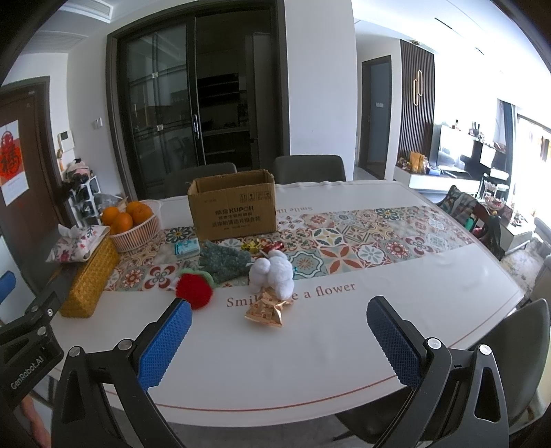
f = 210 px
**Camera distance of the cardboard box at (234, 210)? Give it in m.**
0.550 m

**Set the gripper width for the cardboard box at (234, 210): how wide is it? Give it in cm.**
22.7 cm

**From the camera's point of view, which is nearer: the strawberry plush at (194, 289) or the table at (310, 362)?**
the table

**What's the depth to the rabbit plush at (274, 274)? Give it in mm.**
406 mm

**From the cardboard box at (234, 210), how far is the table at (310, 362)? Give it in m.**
0.407 m

